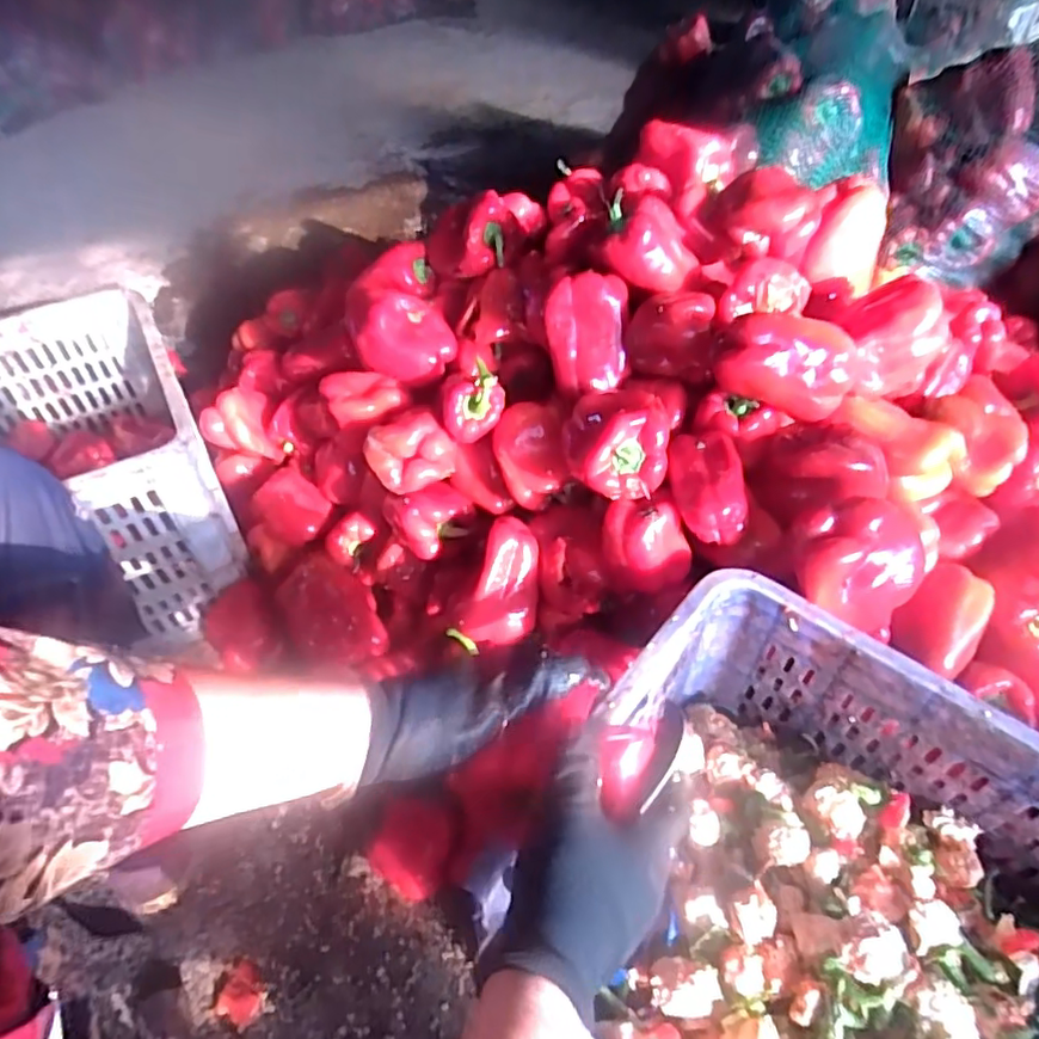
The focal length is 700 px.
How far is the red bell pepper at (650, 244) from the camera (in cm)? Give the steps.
Edge pixels: (623, 220), (689, 277)
True span ≈ 8.6 cm
Span in pixels = √((689 - 623)² + (277 - 220)²) = 87 px
Depth = focal length · true span / span in pixels = 700 · 8.6 / 87 = 69.2 cm
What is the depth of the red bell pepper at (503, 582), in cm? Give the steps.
Edge pixels: (523, 523), (479, 647)
True span ≈ 13.0 cm
Span in pixels = √((523 - 479)² + (647 - 523)²) = 132 px
Depth = focal length · true span / span in pixels = 700 · 13.0 / 132 = 68.9 cm
